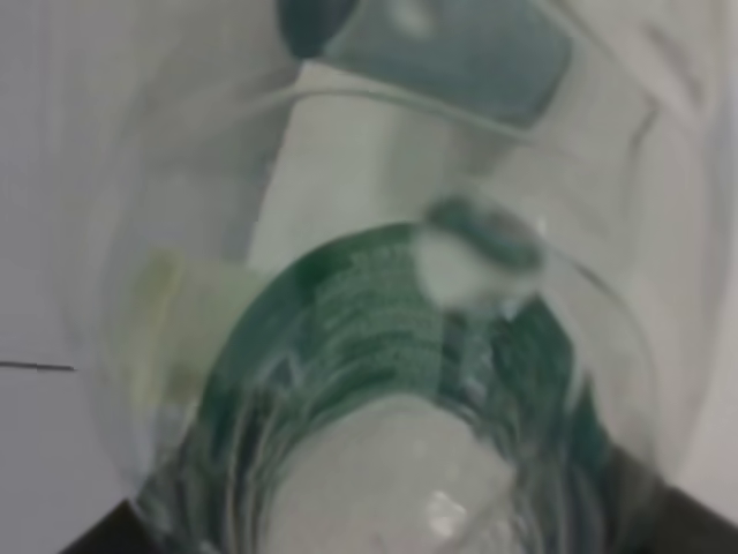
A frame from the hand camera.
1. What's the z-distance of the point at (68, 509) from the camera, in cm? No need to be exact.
Somewhere near 57 centimeters.
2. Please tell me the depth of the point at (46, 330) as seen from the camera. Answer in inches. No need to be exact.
I'd say 19 inches.
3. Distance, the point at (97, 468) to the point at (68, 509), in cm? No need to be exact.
About 5 centimeters, straight-line.
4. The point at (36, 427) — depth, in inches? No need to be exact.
I'd estimate 21 inches.
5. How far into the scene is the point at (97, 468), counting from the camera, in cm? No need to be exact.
56 centimeters.
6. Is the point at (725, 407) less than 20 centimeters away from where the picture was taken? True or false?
false
